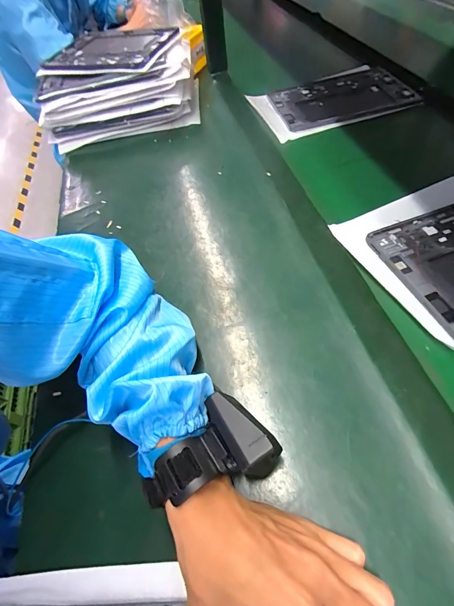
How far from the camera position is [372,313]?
0.332 m

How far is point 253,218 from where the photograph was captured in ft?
1.464

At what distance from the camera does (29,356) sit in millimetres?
258

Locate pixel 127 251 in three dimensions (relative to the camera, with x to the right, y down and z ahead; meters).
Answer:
(-0.109, -0.057, 0.342)

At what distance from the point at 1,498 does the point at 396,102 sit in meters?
0.888

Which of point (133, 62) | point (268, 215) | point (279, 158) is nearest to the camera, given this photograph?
point (268, 215)

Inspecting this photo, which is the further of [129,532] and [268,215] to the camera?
[268,215]

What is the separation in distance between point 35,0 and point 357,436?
4.013 ft

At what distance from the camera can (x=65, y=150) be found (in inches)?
26.15

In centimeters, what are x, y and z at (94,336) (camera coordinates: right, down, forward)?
(-12.6, 3.2, 29.5)

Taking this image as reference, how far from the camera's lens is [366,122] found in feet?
1.899

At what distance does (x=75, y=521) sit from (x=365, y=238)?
1.419ft

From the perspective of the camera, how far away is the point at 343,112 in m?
0.583

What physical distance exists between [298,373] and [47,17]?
114.0cm

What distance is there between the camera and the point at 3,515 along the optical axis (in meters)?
0.366

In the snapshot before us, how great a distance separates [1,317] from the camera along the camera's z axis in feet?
0.761

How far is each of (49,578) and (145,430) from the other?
0.142m

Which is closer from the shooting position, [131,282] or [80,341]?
[80,341]

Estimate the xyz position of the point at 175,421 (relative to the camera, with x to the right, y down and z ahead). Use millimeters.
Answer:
(-40, 92, 244)

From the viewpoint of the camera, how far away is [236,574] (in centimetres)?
18.7

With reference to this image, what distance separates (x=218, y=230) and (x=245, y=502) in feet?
1.072

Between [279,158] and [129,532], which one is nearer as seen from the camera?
[129,532]

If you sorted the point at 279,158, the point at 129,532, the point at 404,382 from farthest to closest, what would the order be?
1. the point at 279,158
2. the point at 404,382
3. the point at 129,532
